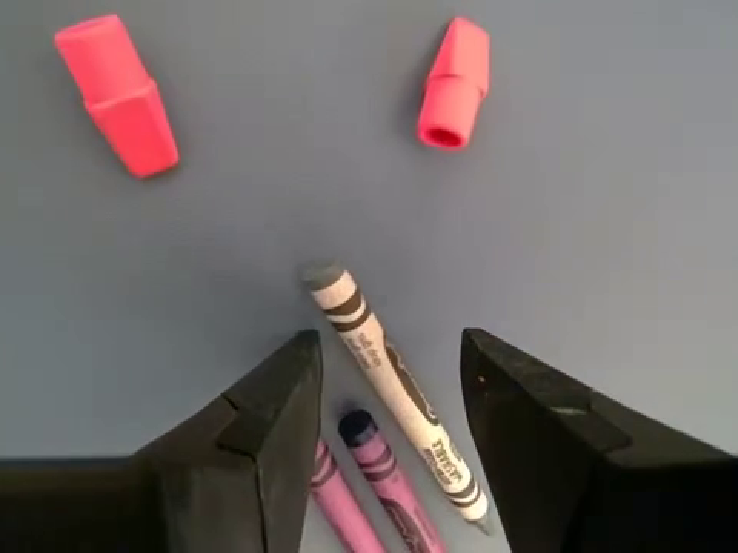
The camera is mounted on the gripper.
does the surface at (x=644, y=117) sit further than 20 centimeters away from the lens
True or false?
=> false
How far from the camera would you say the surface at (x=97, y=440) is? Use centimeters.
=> 9.3
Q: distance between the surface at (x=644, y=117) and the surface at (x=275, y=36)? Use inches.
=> 3.4
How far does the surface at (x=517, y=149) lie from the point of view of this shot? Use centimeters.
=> 10.9
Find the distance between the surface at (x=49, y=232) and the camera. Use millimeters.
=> 81
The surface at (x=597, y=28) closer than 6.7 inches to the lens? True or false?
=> true
